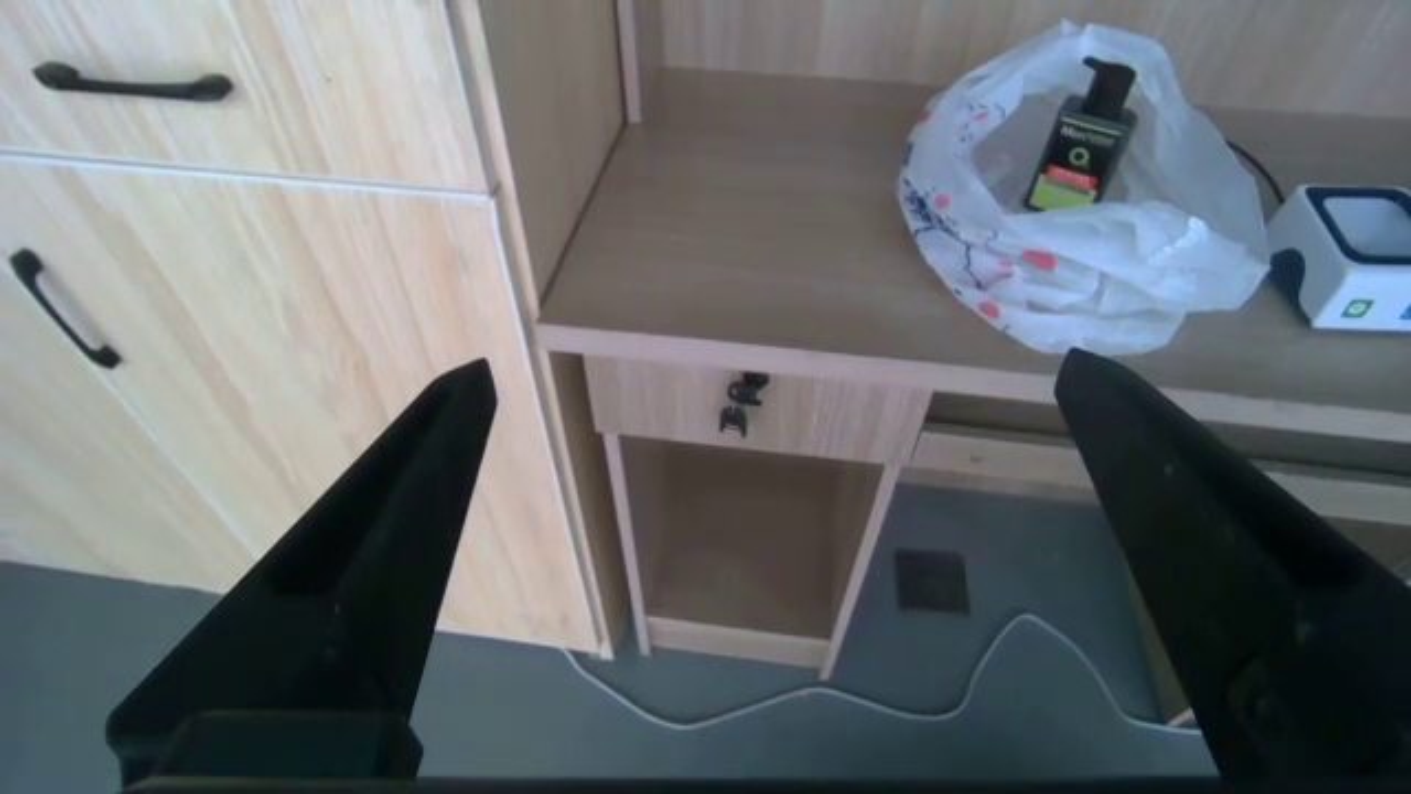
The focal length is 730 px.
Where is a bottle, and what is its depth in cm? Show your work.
Pixel: (1094, 122)
Edges: (1054, 127), (1121, 156)
Span in pixels = √((1121 − 1054)² + (156 − 127)²) = 73 px
Actual span ≈ 5.7 cm
Depth = focal length × actual span ÷ span in pixels = 730 × 5.7 ÷ 73 = 57.0 cm
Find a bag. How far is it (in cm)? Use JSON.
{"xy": [1085, 276], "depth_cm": 49.4}
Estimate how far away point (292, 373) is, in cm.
61.1
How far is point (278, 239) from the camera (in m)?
0.50
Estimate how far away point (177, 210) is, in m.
0.50
